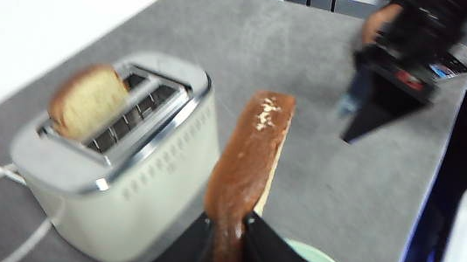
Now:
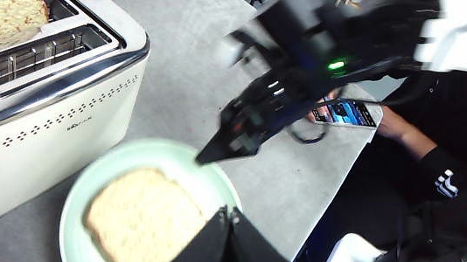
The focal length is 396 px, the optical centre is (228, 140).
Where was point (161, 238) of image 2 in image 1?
hidden
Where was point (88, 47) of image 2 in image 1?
[165, 99]
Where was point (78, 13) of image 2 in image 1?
[149, 77]
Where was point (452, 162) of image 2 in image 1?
out of view
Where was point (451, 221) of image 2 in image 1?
out of view
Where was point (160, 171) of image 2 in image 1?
hidden
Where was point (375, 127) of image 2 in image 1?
out of view
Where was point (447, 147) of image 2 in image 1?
out of view
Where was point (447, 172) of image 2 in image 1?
out of view
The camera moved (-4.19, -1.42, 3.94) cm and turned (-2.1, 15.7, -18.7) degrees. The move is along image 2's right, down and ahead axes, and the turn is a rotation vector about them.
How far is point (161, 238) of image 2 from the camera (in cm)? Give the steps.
In image 1: hidden, so can't triangulate
Depth ~ 46.6 cm
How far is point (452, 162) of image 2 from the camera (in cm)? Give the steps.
In image 1: out of view, so can't triangulate
Depth ~ 90.9 cm
